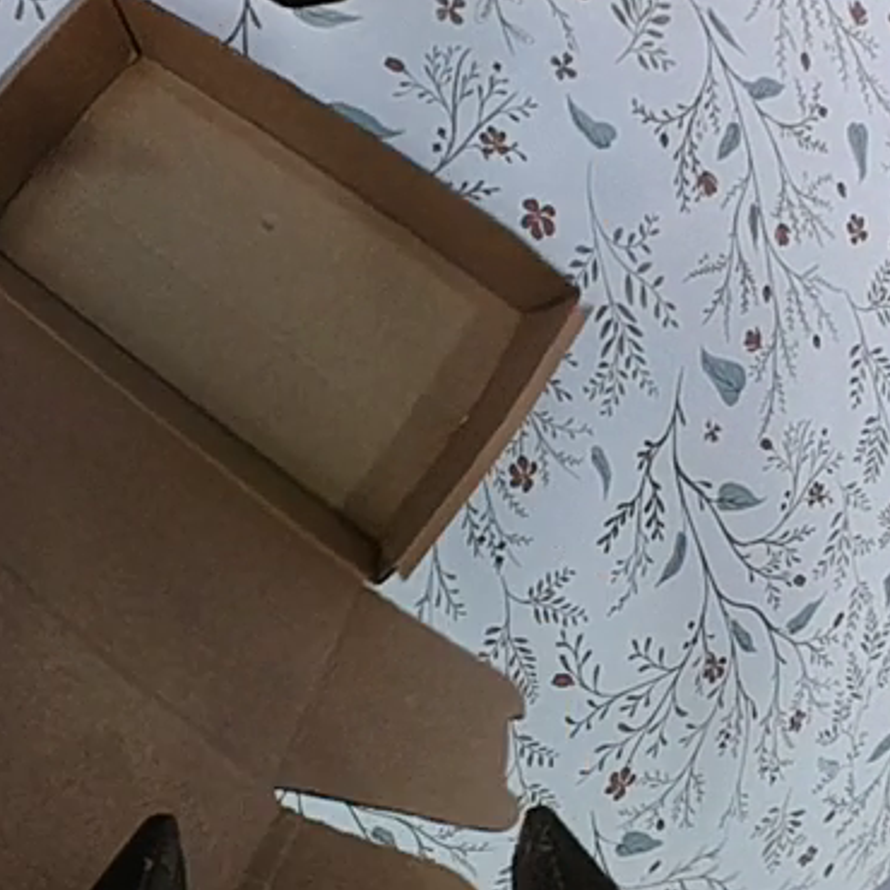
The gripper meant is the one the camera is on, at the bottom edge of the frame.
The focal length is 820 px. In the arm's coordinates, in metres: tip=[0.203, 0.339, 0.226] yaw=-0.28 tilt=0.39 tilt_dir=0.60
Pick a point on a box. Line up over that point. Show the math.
Box: at (15, 588)
Going straight down, the gripper lands at: (192, 495)
Error right in the picture ≈ -0.042 m
Error up in the picture ≈ 0.021 m (measured parallel to the ground, though from here the point appears below the landing spot)
Picture right, in the arm's axes = (cos(yaw), sin(yaw)) = (cos(-0.28), sin(-0.28)) = (0.961, -0.276)
Picture up, in the arm's axes = (-sin(yaw), cos(yaw)) = (0.276, 0.961)
Move = error right · picture right + error up · picture up = -0.042 · (0.961, -0.276) + 0.021 · (0.276, 0.961) = (-0.035, 0.032) m
Goal = tip + move = (0.203, 0.339) + (-0.035, 0.032) = (0.168, 0.371) m
Length of the move = √((-0.035)² + 0.032²) = 0.047 m
Lined up before the move (within 0.02 m)? 0.047 ≥ 0.02, so no
